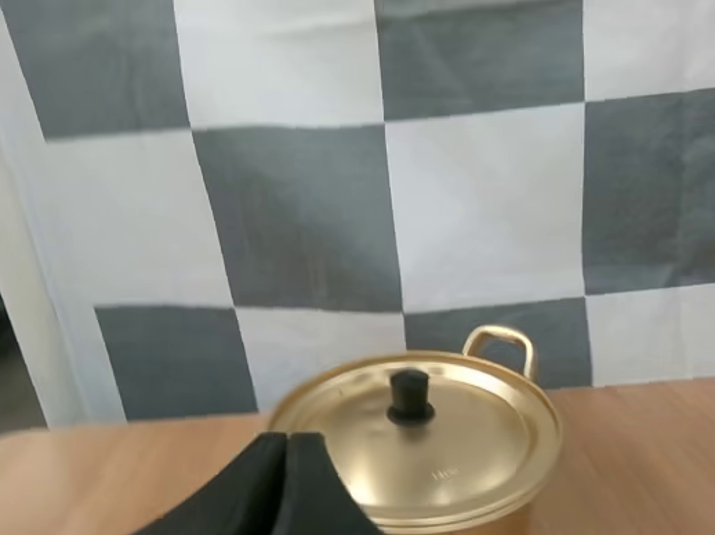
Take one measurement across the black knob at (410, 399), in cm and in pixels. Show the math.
Real size ≈ 3.2 cm
Opposite edges: (410, 368), (410, 424)
Size in pixels = 424 - 368 = 56 px
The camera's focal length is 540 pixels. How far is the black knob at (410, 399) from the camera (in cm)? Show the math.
Distance = focal length × real size / size in pixels = 540 × 3.2 / 56 = 30.9 cm
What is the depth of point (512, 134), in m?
0.430
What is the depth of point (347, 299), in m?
0.465
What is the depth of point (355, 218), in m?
0.451
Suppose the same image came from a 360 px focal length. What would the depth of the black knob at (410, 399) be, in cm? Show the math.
Distance = focal length × real size / size in pixels = 360 × 3.2 / 56 = 20.6 cm
